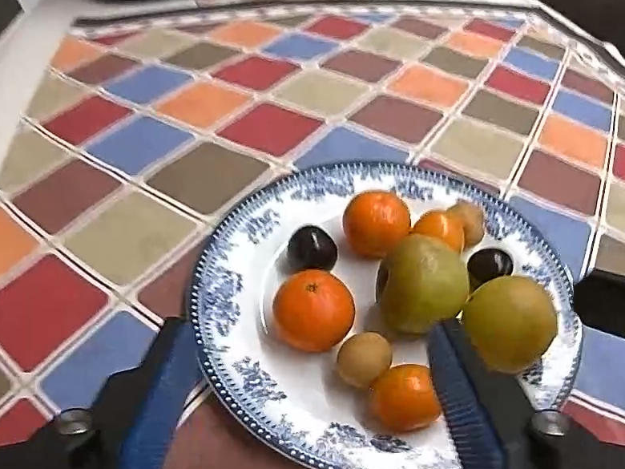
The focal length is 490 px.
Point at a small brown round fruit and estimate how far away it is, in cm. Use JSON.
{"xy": [364, 357], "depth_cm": 21.7}
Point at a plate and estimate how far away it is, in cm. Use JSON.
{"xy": [292, 401], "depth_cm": 21.4}
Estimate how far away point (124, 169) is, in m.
0.354
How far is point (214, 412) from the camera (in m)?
0.217
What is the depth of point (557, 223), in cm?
32.5
